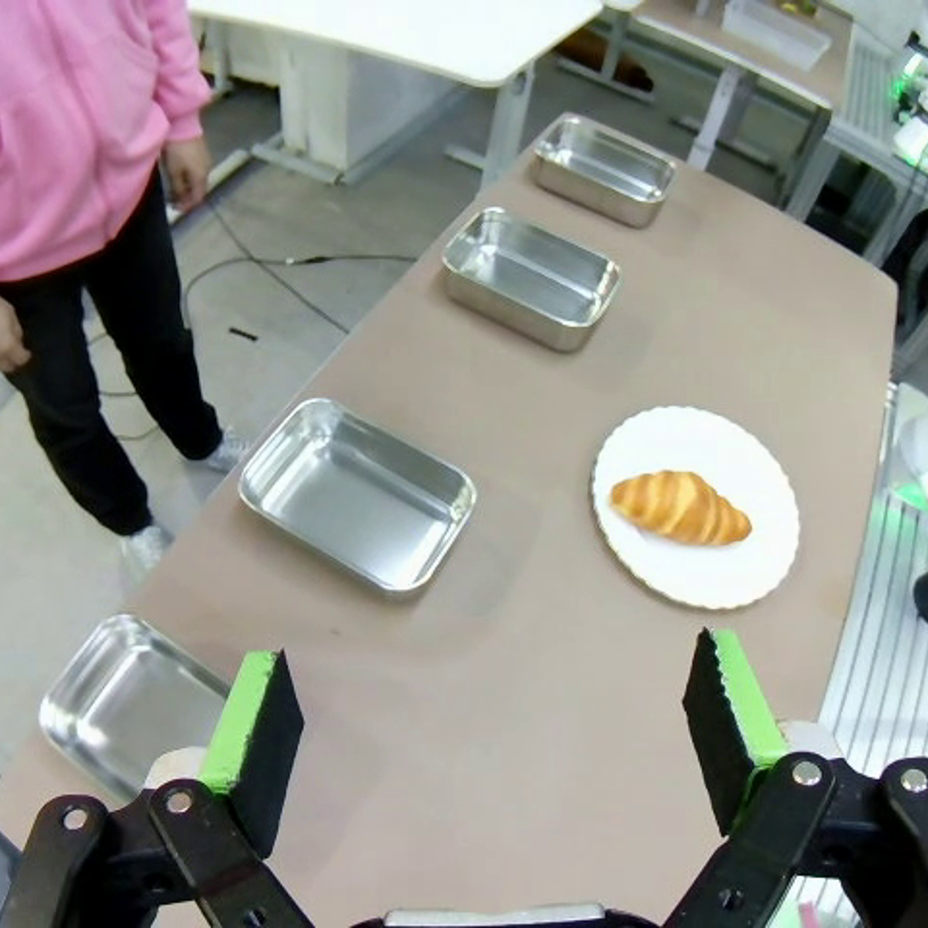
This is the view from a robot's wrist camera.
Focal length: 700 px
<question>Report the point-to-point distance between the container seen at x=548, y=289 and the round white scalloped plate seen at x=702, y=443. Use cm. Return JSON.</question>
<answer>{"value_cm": 25.9}</answer>
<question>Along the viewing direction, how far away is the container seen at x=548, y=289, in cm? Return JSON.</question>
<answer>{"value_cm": 80.2}</answer>
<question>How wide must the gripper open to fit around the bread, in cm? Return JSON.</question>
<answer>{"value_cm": 6.6}</answer>
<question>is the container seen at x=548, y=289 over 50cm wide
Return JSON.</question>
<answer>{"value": false}</answer>
